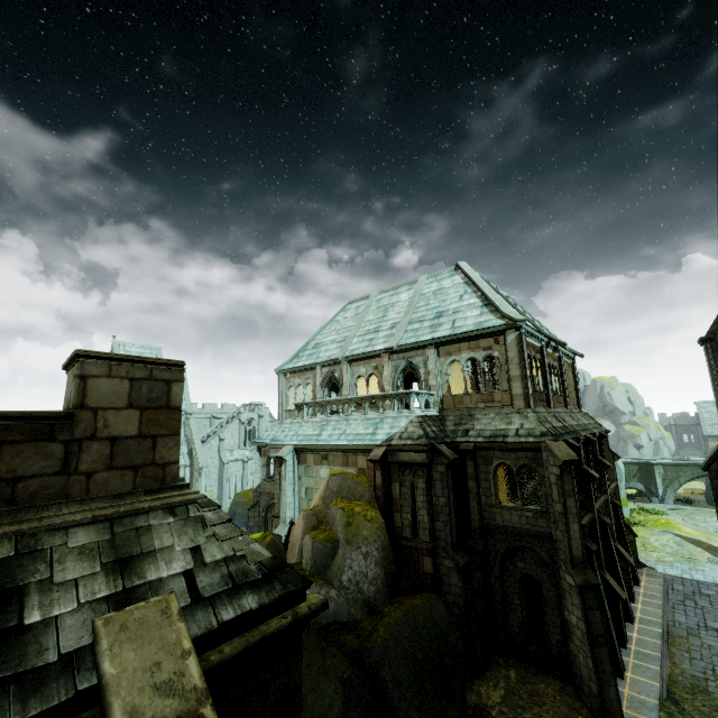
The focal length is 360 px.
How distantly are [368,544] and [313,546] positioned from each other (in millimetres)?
2333

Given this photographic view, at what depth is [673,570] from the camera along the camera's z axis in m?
24.1

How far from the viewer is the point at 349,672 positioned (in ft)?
36.3

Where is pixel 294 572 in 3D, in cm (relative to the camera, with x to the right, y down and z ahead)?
(-96, 318, 534)

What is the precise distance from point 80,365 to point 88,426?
2.65ft

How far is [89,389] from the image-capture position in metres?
4.71

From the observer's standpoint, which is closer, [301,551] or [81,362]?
[81,362]

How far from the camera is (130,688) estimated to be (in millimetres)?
3379

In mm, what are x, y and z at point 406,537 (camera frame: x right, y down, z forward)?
(2152, 8076, 16203)

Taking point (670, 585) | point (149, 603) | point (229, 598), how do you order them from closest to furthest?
point (149, 603), point (229, 598), point (670, 585)

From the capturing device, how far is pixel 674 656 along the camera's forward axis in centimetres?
1554

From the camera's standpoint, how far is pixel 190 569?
4633 mm

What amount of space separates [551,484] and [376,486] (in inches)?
290

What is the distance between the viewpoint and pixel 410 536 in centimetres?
1619

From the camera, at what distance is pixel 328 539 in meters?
14.1

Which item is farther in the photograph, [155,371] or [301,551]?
[301,551]

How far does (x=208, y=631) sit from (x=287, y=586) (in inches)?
47.8

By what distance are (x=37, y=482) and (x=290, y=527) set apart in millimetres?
18158

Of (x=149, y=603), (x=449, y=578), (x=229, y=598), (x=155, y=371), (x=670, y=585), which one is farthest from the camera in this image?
(x=670, y=585)

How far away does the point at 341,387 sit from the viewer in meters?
24.1

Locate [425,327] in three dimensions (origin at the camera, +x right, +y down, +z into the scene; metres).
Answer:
(3.98, -1.91, 21.41)

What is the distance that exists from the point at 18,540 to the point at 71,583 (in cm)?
73

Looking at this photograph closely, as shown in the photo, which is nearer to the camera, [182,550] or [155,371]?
[182,550]
